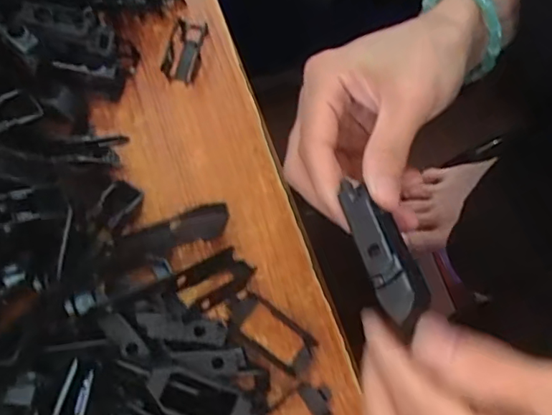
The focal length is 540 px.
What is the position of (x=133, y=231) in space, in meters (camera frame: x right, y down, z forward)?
(-0.077, 0.013, 0.289)

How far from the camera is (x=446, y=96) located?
0.25 meters

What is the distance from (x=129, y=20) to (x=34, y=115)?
0.08 meters

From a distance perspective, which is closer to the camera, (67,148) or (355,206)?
(355,206)

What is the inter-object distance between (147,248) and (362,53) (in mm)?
145

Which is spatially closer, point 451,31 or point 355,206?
point 355,206

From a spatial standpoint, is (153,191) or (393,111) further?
(153,191)

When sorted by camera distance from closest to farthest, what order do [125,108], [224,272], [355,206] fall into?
[355,206], [224,272], [125,108]

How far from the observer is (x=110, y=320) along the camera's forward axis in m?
0.26

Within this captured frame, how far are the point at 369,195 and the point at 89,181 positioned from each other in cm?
15.3

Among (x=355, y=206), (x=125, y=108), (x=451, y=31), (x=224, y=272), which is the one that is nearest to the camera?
(x=355, y=206)

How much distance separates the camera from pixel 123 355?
259 millimetres

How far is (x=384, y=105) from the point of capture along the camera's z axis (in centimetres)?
24.1

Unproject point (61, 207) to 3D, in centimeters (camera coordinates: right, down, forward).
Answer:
(-10.9, 0.0, 27.1)

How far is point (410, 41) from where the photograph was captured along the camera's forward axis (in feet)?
0.81

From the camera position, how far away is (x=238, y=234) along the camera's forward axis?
291 millimetres

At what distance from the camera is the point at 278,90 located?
0.63 meters

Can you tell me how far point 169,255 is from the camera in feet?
0.92

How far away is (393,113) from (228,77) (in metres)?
0.12

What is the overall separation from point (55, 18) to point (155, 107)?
70 millimetres

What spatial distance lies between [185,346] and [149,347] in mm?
18

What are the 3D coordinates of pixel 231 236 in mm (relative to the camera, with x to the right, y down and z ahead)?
(-24, 16, 290)

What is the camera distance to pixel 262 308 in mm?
283
